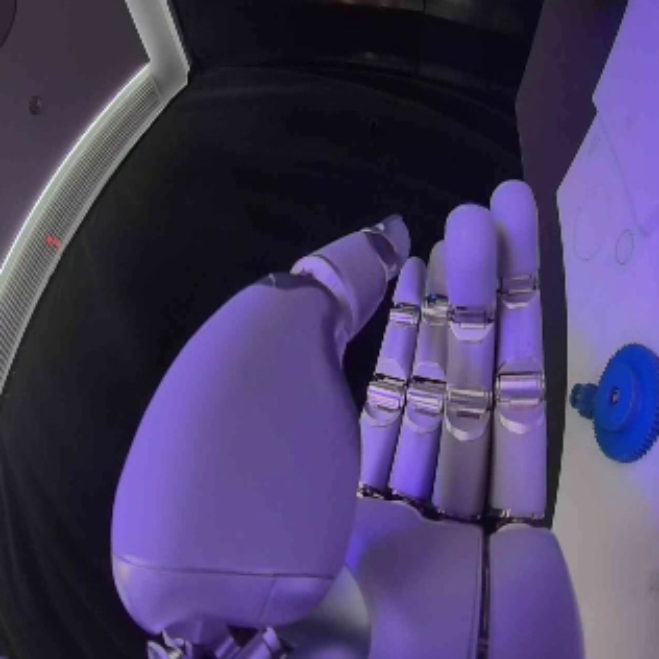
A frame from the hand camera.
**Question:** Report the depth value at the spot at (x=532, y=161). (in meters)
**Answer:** 0.349m

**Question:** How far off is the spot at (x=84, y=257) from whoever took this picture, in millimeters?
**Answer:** 839mm

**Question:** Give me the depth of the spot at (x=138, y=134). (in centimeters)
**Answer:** 105.6cm

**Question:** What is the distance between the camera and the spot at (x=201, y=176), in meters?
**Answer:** 0.862m

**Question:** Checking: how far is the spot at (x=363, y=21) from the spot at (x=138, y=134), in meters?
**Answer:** 1.103m

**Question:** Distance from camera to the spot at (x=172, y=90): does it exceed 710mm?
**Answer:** Yes

